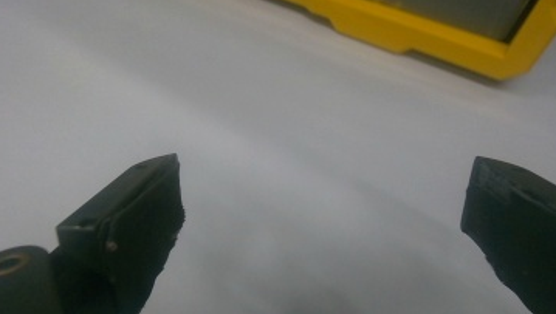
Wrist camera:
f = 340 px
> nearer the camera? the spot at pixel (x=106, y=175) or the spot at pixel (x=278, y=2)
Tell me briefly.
The spot at pixel (x=106, y=175) sits closer.
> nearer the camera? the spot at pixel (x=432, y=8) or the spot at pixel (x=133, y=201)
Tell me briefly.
The spot at pixel (x=133, y=201) sits closer.
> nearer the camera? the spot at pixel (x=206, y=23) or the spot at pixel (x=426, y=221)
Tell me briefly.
The spot at pixel (x=426, y=221) sits closer.
